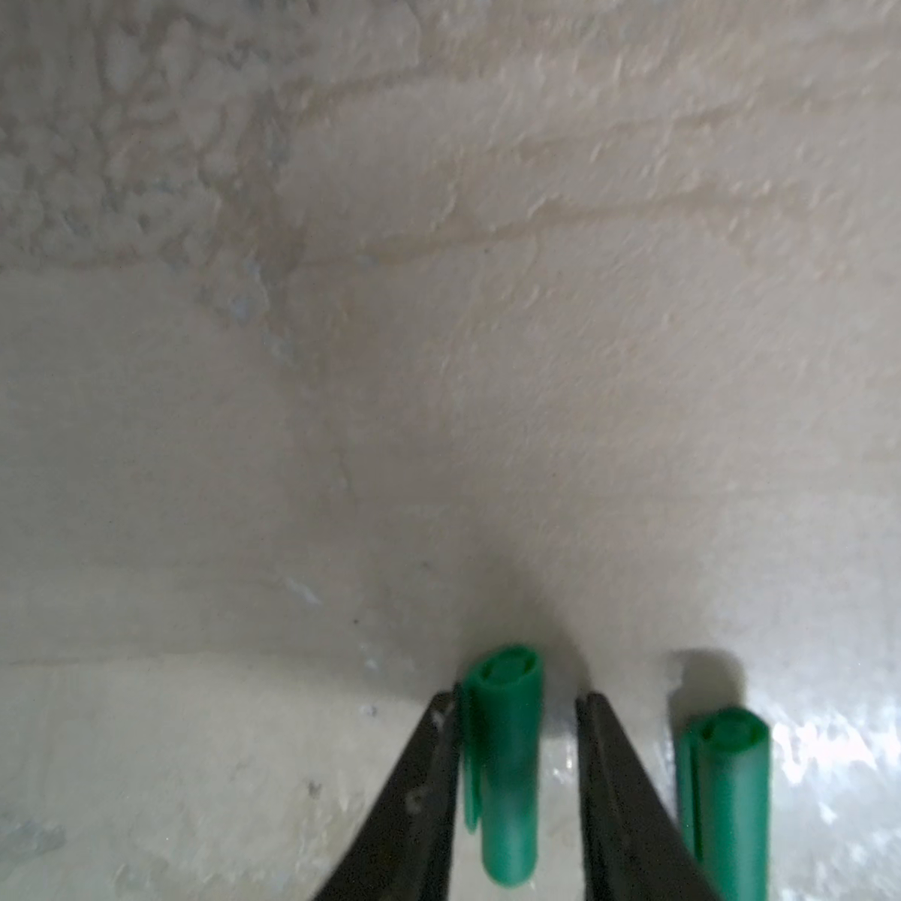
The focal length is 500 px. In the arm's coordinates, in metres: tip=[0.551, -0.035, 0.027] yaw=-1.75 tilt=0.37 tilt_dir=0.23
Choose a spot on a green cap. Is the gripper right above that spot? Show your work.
Green cap: at (504, 763)
Where the gripper would land: (524, 722)
Offset right in the image ≈ -0.002 m
Offset up in the image ≈ -0.004 m
Image right, in the arm's axes = (cos(yaw), sin(yaw)) = (cos(-1.75), sin(-1.75)) = (-0.178, -0.984)
Image up, in the arm's axes = (-sin(yaw), cos(yaw)) = (0.984, -0.178)
Move = offset right * image right + offset up * image up = -0.002 * (-0.178, -0.984) + (-0.004) * (0.984, -0.178) = (-0.004, 0.003) m
New position = tip + move = (0.551, -0.035) + (-0.004, 0.003) = (0.547, -0.032) m
Distance to move = sqrt((-0.004)^2 + 0.003^2) = 0.005 m
Lined up (within 0.02 m)? 0.005 < 0.02, so yes
